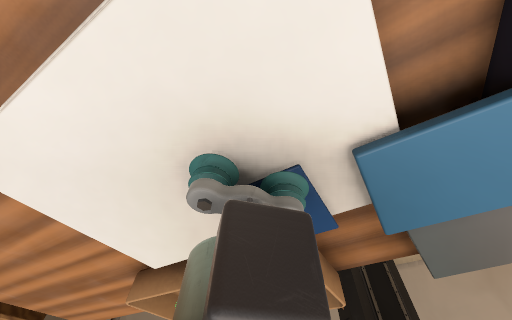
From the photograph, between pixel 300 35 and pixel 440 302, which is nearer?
pixel 300 35

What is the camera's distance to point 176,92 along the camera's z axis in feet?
0.364

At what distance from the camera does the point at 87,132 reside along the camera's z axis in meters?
0.128

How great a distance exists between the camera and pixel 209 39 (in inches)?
3.74

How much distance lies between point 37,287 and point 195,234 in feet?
1.185

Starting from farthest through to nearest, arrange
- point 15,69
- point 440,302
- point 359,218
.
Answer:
1. point 440,302
2. point 359,218
3. point 15,69

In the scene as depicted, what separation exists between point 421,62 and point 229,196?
12.9 centimetres

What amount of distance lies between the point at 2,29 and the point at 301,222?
176mm

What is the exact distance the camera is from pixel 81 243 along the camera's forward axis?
0.260m

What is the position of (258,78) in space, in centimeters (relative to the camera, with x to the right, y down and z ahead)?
(0.1, -3.9, 10.6)

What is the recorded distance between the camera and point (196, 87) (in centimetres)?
10.9

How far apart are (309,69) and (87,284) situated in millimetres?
439

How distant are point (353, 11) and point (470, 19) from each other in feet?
0.231

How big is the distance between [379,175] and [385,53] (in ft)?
0.221

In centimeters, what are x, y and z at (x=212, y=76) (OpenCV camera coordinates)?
(-2.1, -3.9, 10.5)

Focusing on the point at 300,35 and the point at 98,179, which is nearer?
the point at 300,35

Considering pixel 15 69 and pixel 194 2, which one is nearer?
pixel 194 2

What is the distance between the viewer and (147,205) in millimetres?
171

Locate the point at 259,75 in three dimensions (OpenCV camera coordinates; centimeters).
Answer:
(0.2, -4.0, 10.5)

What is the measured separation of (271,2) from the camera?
86 mm

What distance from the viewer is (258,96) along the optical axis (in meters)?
0.112

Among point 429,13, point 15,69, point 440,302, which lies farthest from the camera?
point 440,302

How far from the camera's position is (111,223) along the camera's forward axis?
188 mm
